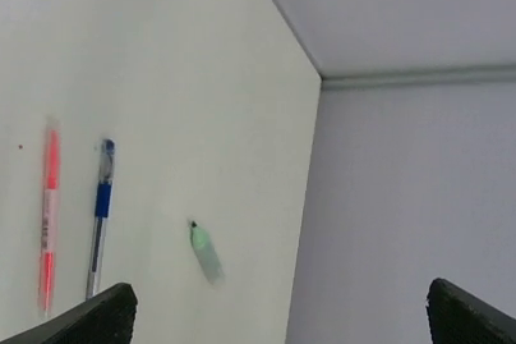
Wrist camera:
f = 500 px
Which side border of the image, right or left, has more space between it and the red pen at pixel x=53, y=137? right
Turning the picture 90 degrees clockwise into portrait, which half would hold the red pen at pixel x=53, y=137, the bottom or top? top
